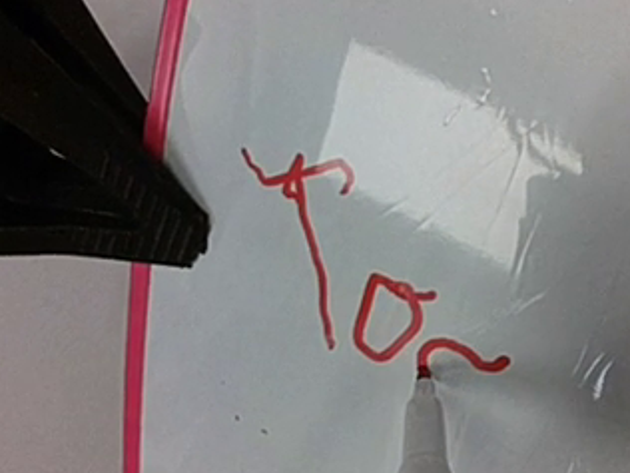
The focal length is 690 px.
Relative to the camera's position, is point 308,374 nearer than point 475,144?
No

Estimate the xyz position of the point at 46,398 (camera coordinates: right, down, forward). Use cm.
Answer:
(-13.3, 7.7, 31.5)

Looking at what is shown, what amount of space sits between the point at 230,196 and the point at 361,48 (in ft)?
0.166

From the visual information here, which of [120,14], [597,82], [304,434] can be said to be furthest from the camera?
[120,14]

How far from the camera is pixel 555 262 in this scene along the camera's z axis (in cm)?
14.3

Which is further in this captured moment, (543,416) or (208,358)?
(208,358)

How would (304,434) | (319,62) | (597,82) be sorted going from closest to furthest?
(597,82) < (319,62) < (304,434)

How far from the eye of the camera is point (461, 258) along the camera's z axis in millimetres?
152

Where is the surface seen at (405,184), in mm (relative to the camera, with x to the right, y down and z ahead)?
(21, -12, 155)

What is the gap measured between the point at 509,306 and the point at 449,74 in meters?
0.054

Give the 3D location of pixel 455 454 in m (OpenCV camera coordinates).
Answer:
(0.034, 0.055, 0.163)

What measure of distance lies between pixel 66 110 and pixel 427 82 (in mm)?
86

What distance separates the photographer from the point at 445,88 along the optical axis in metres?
0.146

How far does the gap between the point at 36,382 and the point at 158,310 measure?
0.540 feet

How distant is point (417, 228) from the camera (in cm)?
15.5

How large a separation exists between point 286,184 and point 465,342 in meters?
0.057

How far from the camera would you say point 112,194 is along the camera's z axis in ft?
0.568

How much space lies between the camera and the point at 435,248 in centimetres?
15.5

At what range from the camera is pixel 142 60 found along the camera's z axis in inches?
16.42

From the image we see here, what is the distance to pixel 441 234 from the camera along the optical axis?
15.3 centimetres

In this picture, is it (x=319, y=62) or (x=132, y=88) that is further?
(x=132, y=88)

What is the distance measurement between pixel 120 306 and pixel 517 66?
0.818 feet

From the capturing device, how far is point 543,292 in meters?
0.146
